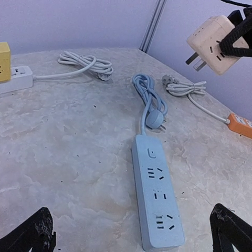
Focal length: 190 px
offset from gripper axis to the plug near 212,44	right: 9.6cm / up: 9.0cm
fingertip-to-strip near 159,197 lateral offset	right: 3.6cm
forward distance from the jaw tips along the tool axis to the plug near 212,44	14.6cm
